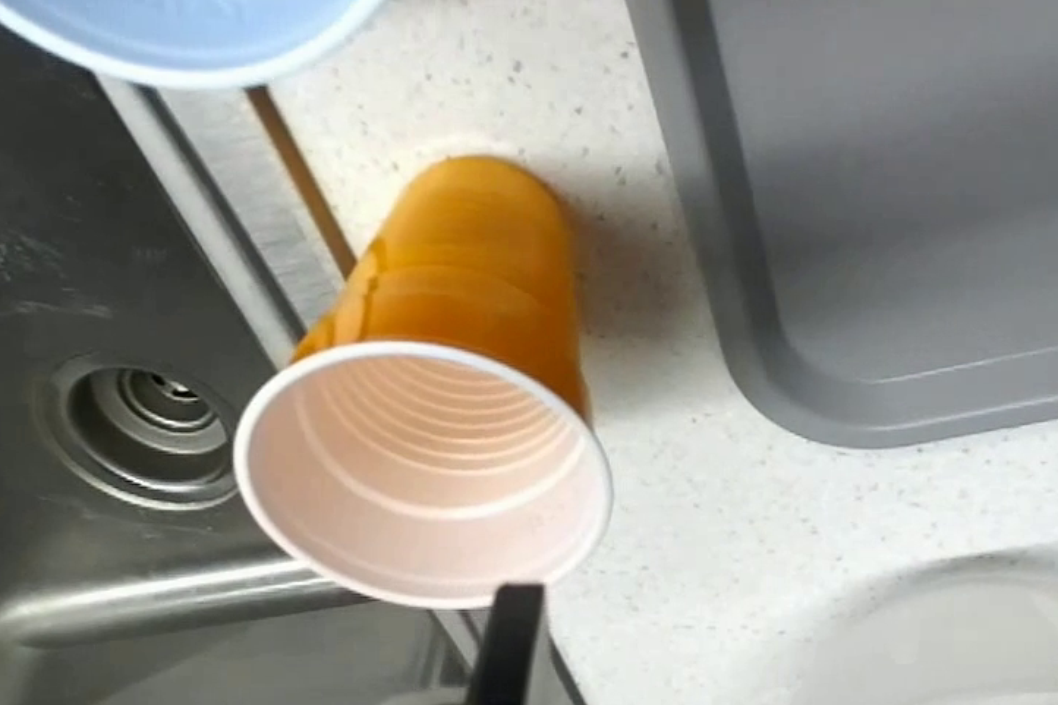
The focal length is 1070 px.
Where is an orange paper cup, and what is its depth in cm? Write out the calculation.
Location: (421, 458)
Endpoints: (342, 584), (572, 268)
Size in pixels = √((572 − 342)² + (584 − 268)²) = 391 px
Real size ≈ 10.9 cm
Distance from the camera = focal length × real size / size in pixels = 1070 × 10.9 / 391 = 29.8 cm
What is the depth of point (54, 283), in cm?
52.4
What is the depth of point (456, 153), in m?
0.328
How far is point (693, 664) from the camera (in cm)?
51.5
